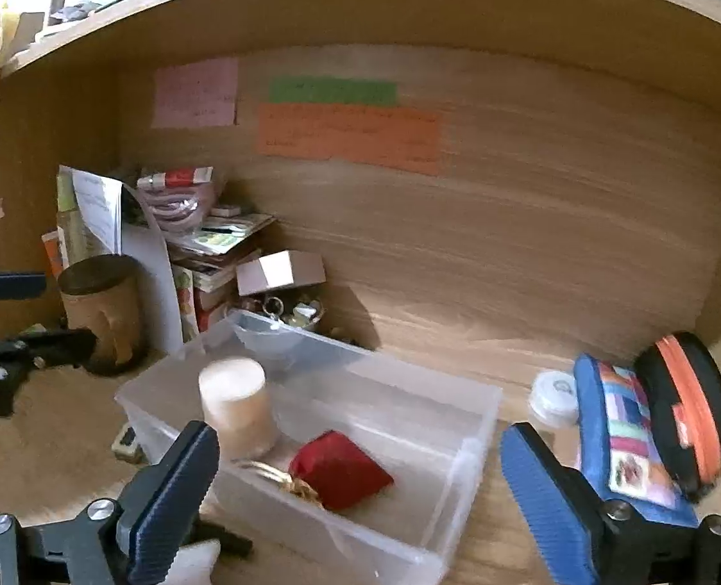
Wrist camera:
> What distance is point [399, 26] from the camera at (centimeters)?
27.7 centimeters
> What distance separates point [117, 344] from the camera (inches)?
13.9 inches
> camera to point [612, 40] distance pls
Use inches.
7.2 inches
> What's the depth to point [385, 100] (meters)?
0.359 meters
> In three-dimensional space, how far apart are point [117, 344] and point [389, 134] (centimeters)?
35.0 centimeters
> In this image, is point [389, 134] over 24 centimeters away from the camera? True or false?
True
